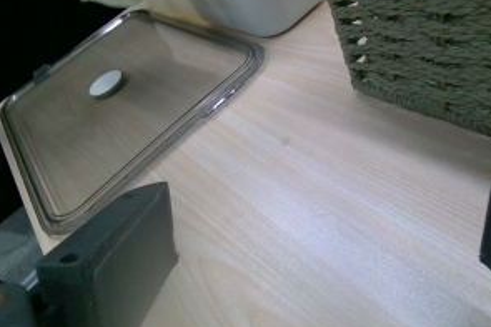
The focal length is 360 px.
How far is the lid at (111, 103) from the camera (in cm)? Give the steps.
Actual size ≈ 20.2 cm
Edges: (25, 179), (197, 29)
Size in the image = √((197 − 25)² + (179 − 29)²) = 228 px
Distance from the camera = focal length × actual size / size in the image = 360 × 20.2 / 228 = 31.9 cm
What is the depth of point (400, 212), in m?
0.160
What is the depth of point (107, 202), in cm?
23.9
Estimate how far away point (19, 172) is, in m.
0.302
